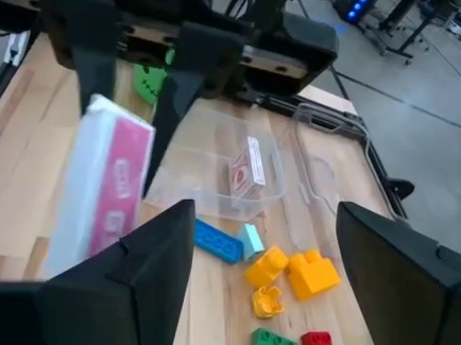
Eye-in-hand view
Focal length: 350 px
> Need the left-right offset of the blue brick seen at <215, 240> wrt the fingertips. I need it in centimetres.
Left by 3.7 cm
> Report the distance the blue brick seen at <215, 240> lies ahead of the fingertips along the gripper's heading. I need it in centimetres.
29.8 cm
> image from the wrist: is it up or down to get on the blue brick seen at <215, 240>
Down
